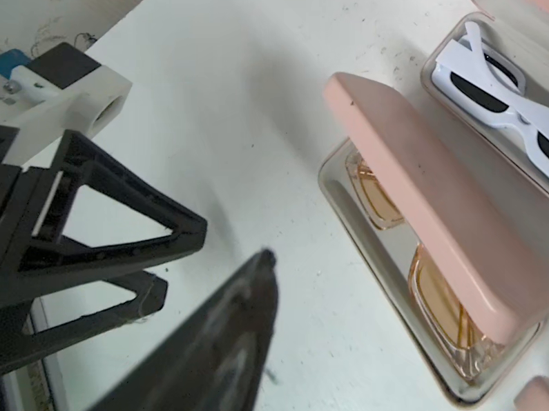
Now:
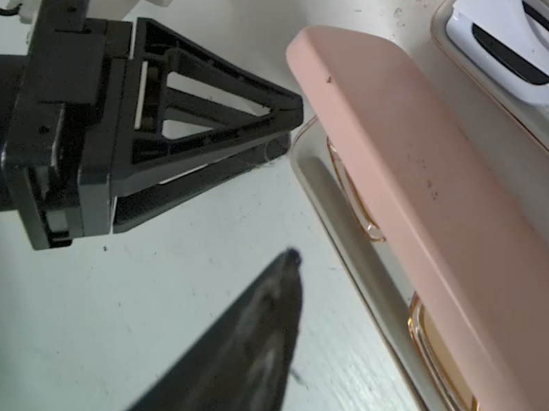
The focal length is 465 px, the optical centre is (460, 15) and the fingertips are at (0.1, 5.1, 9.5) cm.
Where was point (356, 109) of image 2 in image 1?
[375, 128]
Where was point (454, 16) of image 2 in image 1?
[437, 68]
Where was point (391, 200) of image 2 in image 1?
[409, 191]
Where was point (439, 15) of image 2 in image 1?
[426, 68]
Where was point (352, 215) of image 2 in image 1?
[364, 219]
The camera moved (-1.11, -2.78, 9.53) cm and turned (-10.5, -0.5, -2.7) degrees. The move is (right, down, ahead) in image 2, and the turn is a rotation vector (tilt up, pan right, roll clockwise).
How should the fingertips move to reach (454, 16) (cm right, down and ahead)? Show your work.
Same point in image 1: (437, 68)
Lens distortion: small, but non-square pixels can throw off triangulation
Depth by eye ~ 25.1 cm
Right of the camera = (x - centre x) * depth / focal length = (454 - 460) * 25.1 / 465 = -0.3 cm
Down from the camera = (y - centre y) * depth / focal length = (16 - 15) * 25.1 / 465 = 0.1 cm
Offset = (right, down, depth) - fingertips = (-0.3, 0.1, 25.1) - (0.1, 5.1, 9.5) = (-0.4, -5.0, 15.6) cm
Would closing now pinch that exact spot? no
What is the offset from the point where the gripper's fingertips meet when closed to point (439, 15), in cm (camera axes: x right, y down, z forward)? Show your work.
Same point in image 1: (426, 68)
Lens distortion: small, but non-square pixels can throw off triangulation
Depth by eye ~ 25.7 cm
Right of the camera = (x - centre x) * depth / focal length = (439 - 460) * 25.7 / 465 = -1.2 cm
Down from the camera = (y - centre y) * depth / focal length = (15 - 15) * 25.7 / 465 = 0.0 cm
Offset = (right, down, depth) - fingertips = (-1.2, 0.0, 25.7) - (0.1, 5.1, 9.5) = (-1.3, -5.1, 16.2) cm
Would closing now pinch that exact spot? no
